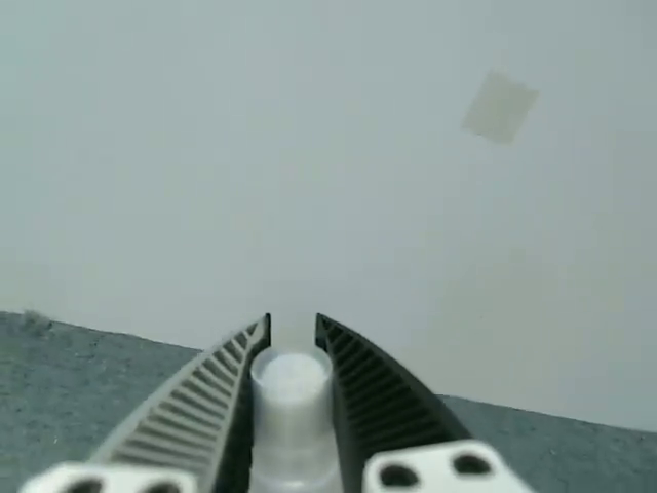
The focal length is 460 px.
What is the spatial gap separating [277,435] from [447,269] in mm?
428

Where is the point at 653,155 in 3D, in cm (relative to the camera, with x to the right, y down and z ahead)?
(31.2, -9.1, 44.4)

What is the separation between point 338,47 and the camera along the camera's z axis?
1.311ft

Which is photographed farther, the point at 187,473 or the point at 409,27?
the point at 409,27

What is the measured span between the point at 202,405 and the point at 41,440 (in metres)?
0.364

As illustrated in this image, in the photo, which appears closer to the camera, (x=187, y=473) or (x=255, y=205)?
(x=187, y=473)

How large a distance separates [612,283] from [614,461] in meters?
0.217

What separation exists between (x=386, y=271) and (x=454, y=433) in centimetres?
43.0

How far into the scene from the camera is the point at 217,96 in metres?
0.417

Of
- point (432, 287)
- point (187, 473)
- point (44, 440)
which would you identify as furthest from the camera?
point (432, 287)

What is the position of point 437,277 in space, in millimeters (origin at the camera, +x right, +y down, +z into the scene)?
(122, 30, 514)

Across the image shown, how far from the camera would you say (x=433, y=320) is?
0.542 meters

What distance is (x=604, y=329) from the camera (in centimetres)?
54.8

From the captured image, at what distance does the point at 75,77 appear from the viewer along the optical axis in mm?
407

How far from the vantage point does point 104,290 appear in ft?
1.684

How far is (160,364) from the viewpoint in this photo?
470 mm

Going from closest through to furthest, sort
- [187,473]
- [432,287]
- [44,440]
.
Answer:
1. [187,473]
2. [44,440]
3. [432,287]

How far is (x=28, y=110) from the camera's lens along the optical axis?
1.382ft

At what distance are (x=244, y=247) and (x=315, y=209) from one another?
8.7cm

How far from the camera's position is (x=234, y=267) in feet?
1.649

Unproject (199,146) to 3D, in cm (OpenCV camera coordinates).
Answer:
(-12.1, -9.9, 43.9)

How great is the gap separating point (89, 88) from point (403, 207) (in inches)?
12.27
